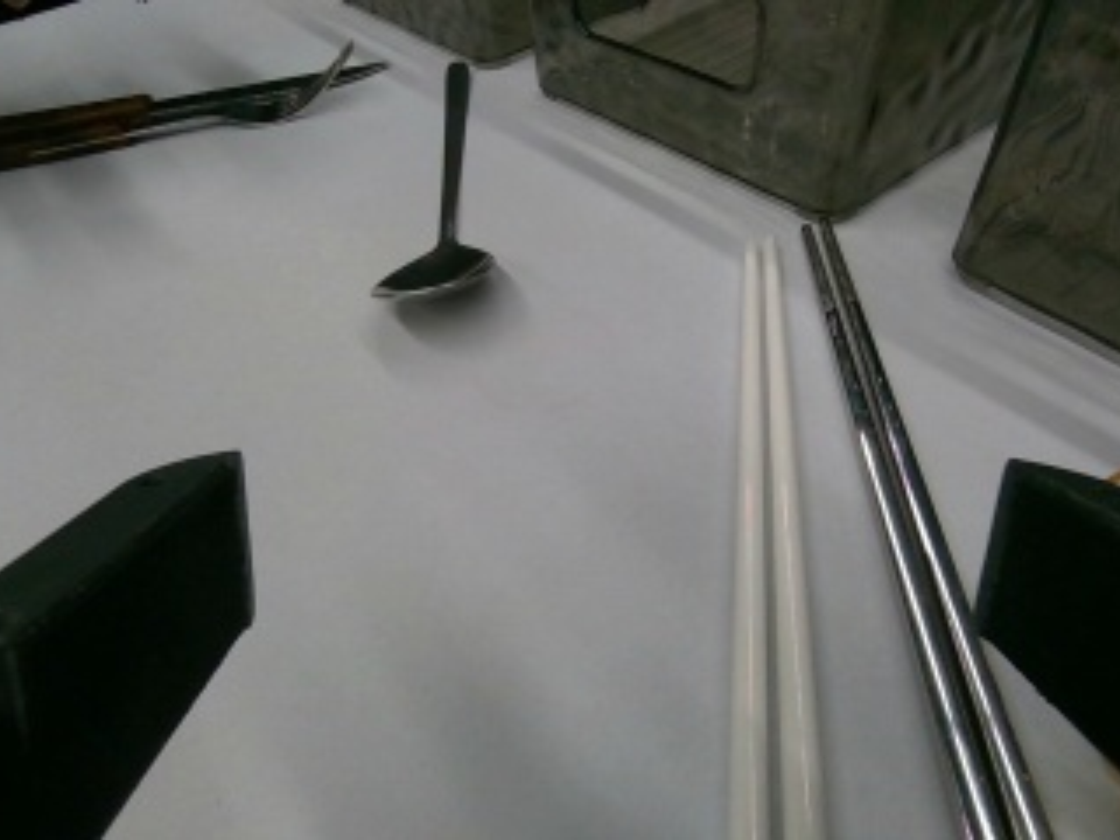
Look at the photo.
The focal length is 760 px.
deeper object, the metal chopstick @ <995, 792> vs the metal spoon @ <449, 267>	metal spoon
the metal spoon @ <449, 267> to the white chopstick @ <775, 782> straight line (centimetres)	16
